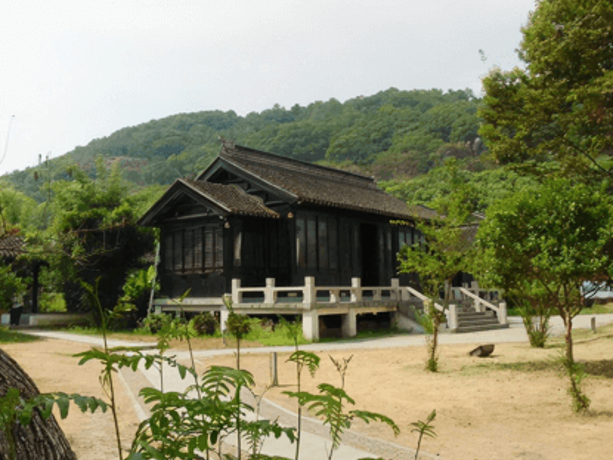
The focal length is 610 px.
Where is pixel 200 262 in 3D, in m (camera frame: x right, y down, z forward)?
(-4.02, 1.22, 22.69)

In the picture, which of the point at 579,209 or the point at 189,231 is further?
the point at 189,231

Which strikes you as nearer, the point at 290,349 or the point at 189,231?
the point at 290,349

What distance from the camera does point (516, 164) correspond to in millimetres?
20323

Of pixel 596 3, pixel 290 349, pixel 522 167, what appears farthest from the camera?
pixel 522 167

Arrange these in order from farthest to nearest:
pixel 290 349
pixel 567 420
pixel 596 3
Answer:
pixel 290 349
pixel 596 3
pixel 567 420

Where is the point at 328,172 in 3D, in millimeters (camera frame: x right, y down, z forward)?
(1060, -2833, 29837)

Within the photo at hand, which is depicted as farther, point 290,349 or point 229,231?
point 229,231

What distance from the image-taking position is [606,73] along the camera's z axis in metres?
15.3

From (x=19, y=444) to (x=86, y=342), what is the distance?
18175 mm

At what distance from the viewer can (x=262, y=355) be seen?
16.3 meters

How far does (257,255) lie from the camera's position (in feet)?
74.4

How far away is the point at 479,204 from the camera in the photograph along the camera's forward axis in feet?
168

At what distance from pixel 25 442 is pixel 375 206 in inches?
946

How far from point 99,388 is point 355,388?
4.91 meters

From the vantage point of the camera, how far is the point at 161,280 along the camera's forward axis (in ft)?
78.6

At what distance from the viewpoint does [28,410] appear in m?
2.11

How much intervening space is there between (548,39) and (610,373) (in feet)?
28.8

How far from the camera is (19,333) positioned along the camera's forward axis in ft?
73.5

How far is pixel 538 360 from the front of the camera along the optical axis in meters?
14.4

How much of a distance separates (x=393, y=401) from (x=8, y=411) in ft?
30.5

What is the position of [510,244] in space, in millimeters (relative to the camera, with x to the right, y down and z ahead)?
(4118, 292, 12673)

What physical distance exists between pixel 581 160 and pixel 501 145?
243 cm
